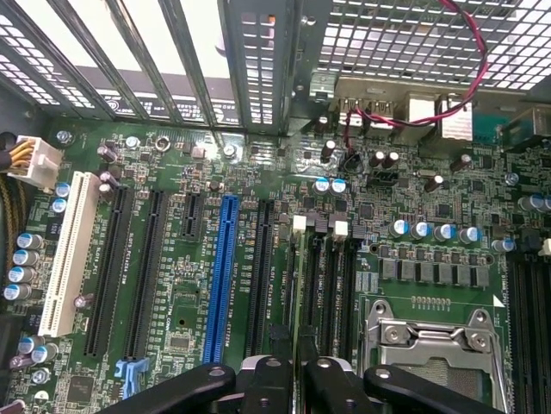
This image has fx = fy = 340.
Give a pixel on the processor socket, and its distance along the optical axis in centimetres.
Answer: [435, 345], 17.7 cm
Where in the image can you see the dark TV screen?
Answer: No dark TV screen visible
